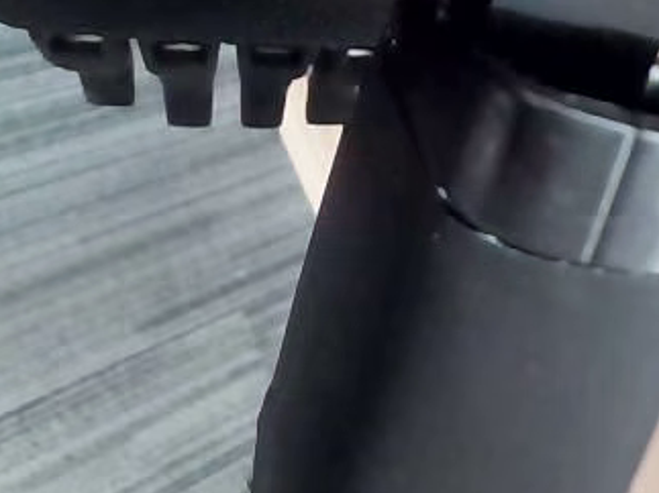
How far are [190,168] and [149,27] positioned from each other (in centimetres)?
57.0

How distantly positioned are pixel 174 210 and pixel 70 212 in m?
0.10

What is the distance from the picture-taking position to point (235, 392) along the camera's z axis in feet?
2.04

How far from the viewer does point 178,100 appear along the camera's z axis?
15.0 centimetres

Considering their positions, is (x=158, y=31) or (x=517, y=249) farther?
(x=158, y=31)

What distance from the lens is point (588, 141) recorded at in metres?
0.04

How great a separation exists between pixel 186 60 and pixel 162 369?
520mm

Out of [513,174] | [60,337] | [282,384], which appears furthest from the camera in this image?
[60,337]

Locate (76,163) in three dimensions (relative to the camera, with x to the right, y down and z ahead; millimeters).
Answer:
(-254, -83, 591)

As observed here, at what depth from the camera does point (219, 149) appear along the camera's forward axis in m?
0.65

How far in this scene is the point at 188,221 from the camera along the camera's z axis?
2.057ft

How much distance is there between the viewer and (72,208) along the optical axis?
58.3 cm

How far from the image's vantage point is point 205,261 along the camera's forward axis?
2.060ft

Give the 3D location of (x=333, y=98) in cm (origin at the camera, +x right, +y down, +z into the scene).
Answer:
(0.1, -3.0, 12.4)

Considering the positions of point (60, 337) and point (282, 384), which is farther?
point (60, 337)

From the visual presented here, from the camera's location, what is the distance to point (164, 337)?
601 mm

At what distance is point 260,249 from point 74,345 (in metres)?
0.21

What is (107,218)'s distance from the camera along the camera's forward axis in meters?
0.59

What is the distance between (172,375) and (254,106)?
1.665 ft

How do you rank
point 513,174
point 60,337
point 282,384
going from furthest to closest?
point 60,337 > point 282,384 > point 513,174

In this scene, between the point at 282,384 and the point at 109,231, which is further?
the point at 109,231

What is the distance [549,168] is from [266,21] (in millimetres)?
50

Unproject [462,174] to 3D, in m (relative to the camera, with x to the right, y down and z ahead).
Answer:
(0.010, -0.006, 0.047)
